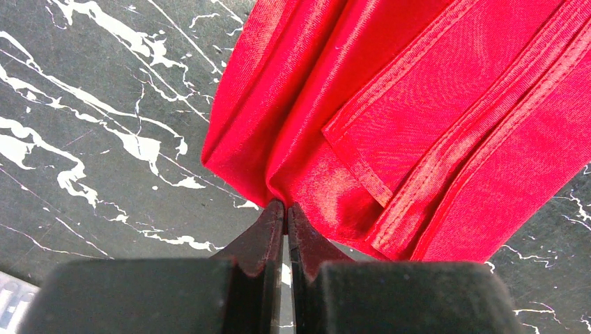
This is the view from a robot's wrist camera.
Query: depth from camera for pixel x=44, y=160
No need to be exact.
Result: 149 mm.
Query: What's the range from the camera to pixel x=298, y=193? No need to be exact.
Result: 149 mm.
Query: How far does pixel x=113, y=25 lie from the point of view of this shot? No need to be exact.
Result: 126 mm.
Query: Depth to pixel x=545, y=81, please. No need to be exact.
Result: 137 mm.
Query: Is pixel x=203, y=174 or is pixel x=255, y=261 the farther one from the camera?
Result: Pixel x=203, y=174.
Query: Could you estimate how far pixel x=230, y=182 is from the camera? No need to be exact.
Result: 150 mm.
